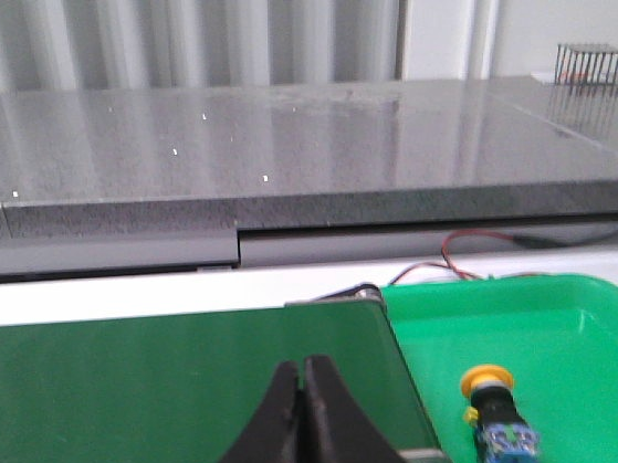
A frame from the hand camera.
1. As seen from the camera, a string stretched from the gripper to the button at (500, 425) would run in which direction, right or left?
right
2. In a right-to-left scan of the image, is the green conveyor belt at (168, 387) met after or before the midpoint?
after
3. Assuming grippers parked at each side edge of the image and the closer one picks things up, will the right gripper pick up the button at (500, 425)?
yes
